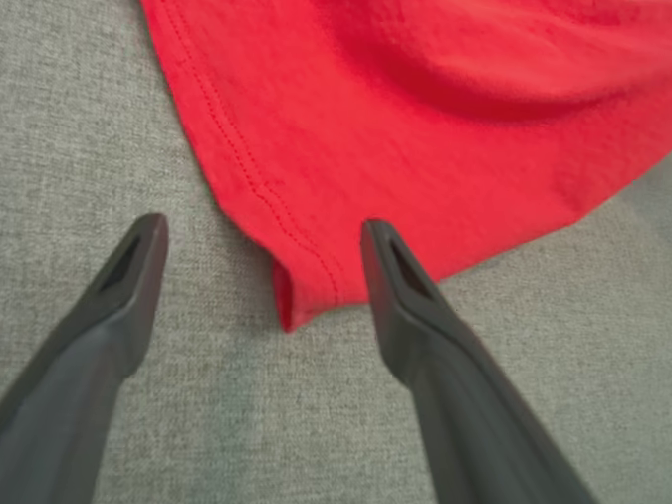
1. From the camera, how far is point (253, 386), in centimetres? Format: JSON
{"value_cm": 13.0}
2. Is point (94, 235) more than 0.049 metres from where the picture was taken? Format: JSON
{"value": true}
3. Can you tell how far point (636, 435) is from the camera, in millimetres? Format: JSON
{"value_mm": 232}
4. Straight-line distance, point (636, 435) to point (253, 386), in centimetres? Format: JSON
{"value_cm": 18.4}
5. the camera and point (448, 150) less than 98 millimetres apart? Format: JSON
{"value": false}
